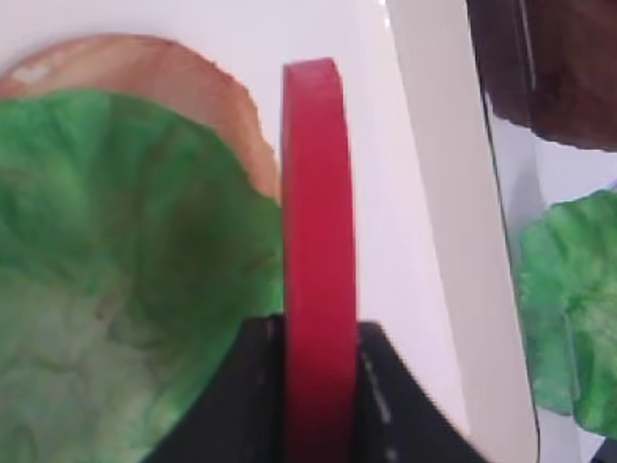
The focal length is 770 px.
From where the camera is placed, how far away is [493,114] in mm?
269

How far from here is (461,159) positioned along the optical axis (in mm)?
251

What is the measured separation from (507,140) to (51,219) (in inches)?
7.15

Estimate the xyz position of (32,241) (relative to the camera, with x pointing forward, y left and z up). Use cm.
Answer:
(14.5, 5.1, -0.2)

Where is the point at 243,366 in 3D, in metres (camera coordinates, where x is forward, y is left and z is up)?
(0.100, 0.008, -0.017)

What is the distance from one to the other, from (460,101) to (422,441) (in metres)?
0.175

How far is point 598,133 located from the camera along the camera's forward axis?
0.781ft

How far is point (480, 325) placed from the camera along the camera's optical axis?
276mm

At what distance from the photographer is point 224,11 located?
195mm

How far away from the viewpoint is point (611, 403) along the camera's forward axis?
322 mm

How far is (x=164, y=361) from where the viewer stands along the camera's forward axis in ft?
0.552

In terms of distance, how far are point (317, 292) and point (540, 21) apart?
0.584 feet

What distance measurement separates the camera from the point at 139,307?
16.2 cm

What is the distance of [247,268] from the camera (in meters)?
0.178

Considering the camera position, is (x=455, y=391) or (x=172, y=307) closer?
(x=172, y=307)

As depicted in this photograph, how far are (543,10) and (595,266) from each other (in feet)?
0.352

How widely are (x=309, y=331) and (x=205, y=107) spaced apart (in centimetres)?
9.1

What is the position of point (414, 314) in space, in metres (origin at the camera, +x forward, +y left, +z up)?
(0.267, -0.036, -0.028)

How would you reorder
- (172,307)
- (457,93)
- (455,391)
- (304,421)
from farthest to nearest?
(455,391)
(457,93)
(172,307)
(304,421)

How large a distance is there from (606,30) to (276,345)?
0.165 meters

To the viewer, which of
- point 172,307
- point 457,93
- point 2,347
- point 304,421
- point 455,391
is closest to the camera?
point 304,421

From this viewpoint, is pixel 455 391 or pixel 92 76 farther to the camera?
pixel 455 391

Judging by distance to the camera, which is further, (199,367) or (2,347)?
(199,367)
